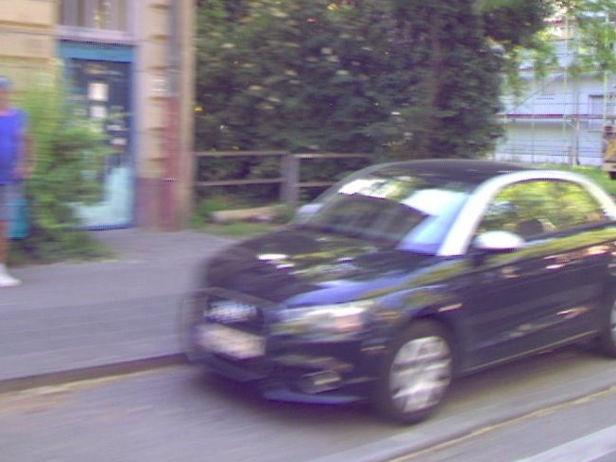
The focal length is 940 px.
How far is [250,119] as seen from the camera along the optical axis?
51.8ft

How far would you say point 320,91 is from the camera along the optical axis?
598 inches

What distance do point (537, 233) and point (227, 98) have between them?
1063 centimetres

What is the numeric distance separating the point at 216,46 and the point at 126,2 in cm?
421

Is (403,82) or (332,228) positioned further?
(403,82)

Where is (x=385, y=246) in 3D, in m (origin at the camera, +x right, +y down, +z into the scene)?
(0.46, 0.08, 5.71)

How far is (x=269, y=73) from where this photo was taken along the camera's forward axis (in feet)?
50.7

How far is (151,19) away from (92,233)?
109 inches

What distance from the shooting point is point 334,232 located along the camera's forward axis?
610 centimetres

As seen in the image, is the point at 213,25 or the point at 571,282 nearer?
the point at 571,282

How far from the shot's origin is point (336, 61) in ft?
49.6

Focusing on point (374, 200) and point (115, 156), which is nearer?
point (374, 200)

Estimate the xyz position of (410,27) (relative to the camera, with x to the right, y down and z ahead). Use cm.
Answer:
(163, -313, 1485)

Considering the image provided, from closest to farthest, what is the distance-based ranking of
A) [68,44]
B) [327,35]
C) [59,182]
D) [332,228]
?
[332,228]
[59,182]
[68,44]
[327,35]

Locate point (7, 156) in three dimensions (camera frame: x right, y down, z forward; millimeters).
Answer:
(-2588, -613, 7914)

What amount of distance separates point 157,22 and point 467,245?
23.5 feet

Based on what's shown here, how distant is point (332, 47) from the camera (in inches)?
595

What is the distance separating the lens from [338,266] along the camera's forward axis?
18.1 ft

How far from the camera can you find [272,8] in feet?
48.3

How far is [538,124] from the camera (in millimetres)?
43200

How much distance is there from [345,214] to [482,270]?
3.80 ft

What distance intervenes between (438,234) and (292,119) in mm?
9501

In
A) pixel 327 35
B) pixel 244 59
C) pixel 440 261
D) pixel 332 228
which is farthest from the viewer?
pixel 244 59
